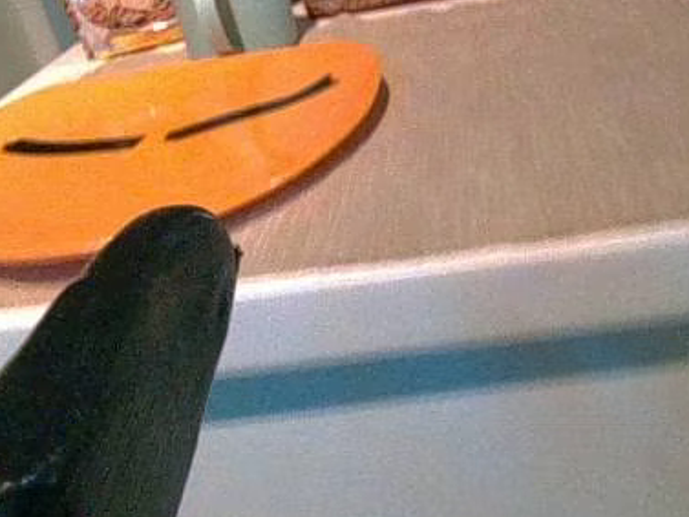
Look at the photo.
### Please report the distance between the lens and the spot at pixel (84, 141).
41.0cm

### I need to know: is the spot at pixel (359, 196) nearer the camera than the spot at pixel (114, 315) is?
no

### between the spot at pixel (52, 187) and the spot at pixel (351, 238) which is further from camera
the spot at pixel (52, 187)

